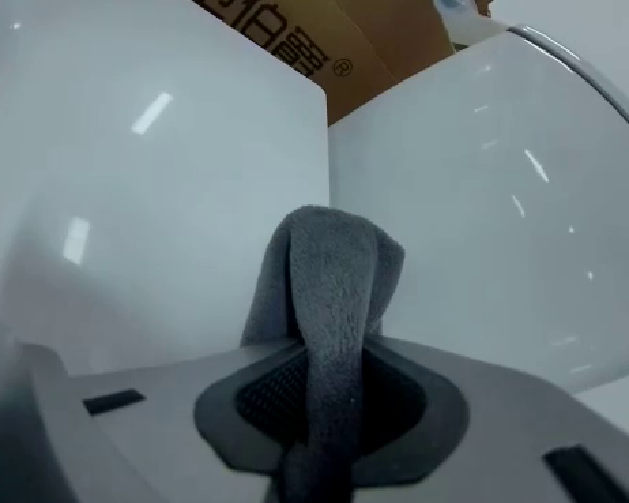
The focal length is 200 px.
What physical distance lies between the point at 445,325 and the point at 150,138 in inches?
8.55

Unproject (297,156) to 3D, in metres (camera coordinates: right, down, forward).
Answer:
(-0.016, -0.082, 0.167)

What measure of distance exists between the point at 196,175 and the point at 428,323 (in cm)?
17.7

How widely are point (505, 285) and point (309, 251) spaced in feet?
0.397

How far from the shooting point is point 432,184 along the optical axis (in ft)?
0.490

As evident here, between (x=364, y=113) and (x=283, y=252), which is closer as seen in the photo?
(x=283, y=252)

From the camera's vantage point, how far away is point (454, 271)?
0.123m

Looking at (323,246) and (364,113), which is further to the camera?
(364,113)

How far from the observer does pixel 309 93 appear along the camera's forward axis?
0.207m

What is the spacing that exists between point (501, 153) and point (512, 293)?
4.10 inches

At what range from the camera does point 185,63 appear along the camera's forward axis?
4.46 inches

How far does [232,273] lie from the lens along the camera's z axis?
0.371 feet

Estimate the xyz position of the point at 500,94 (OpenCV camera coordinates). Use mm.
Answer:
(164, -138, 110)

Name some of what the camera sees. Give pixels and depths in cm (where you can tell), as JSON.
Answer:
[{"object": "cloth", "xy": [332, 267], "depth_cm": 9.9}, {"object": "glossy lid", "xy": [535, 199]}, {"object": "white cistern", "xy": [138, 147]}]

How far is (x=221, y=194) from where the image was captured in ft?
0.388

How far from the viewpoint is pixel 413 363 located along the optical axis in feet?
0.223

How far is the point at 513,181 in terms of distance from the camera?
101mm

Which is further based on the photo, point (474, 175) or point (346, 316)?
point (474, 175)
